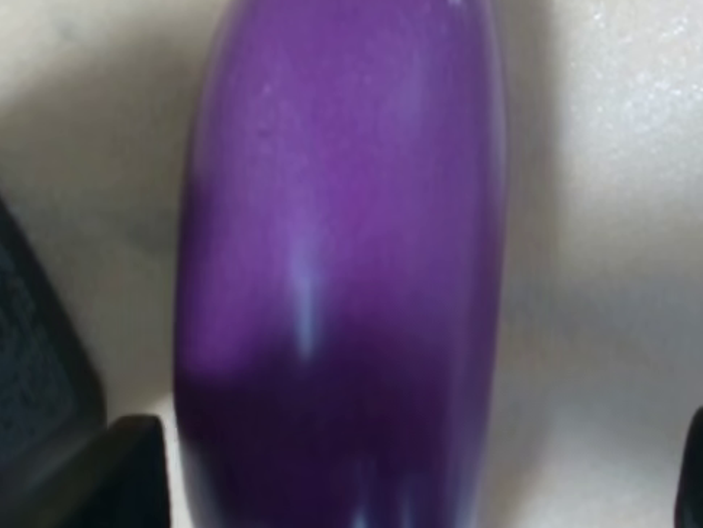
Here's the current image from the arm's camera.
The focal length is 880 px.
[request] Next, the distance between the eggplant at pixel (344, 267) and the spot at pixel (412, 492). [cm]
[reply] around 3.1 centimetres
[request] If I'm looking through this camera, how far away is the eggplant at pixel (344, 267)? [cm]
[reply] around 11.4 centimetres
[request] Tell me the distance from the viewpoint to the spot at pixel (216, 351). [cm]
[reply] around 12.1 centimetres
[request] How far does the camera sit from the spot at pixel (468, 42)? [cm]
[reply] around 12.1 centimetres
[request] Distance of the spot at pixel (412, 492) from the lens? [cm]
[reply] around 11.8 centimetres
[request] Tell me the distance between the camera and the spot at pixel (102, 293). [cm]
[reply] around 16.8 centimetres
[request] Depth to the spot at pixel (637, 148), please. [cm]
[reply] around 15.8 centimetres
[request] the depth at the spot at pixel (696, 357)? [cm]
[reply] around 16.2 centimetres
